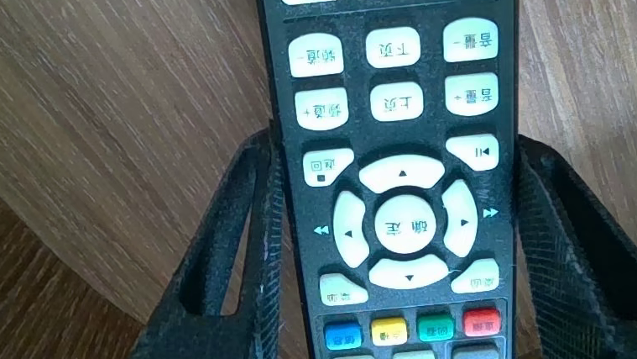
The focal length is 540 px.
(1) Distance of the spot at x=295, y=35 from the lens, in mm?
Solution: About 93 mm
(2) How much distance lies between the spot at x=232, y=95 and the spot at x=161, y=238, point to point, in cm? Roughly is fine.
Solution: About 5 cm
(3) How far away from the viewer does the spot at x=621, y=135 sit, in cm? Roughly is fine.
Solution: About 15 cm
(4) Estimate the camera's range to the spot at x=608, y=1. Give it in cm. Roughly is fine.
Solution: About 13 cm
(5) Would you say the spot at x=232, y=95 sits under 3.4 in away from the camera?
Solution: No
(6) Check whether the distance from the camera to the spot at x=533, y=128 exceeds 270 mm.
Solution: No
